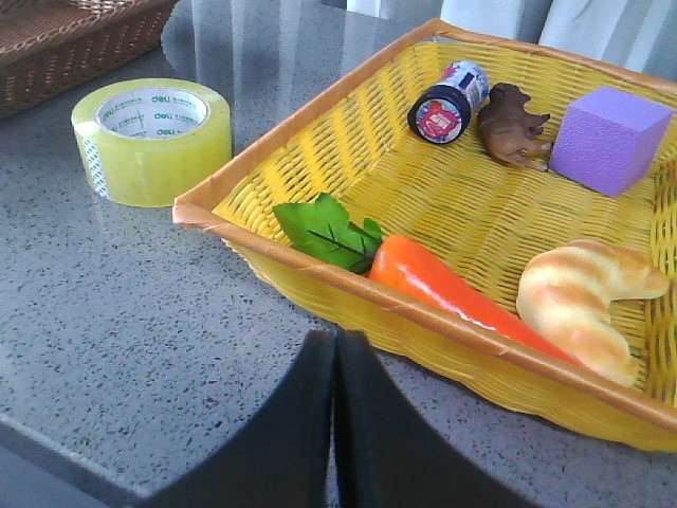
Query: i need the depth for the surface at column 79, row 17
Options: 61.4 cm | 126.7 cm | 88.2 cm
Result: 61.4 cm
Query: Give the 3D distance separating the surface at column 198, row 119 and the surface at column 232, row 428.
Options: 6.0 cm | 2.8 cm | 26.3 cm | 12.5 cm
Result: 26.3 cm
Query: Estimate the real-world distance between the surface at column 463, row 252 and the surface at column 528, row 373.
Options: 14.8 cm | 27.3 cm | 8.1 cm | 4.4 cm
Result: 14.8 cm
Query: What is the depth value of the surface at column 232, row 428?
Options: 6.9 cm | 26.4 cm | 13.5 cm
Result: 26.4 cm
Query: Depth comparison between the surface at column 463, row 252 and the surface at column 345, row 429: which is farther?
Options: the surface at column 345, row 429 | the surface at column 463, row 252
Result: the surface at column 463, row 252
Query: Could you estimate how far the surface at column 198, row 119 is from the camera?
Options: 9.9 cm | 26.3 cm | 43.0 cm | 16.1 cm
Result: 43.0 cm
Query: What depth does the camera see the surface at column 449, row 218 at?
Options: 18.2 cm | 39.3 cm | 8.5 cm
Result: 39.3 cm
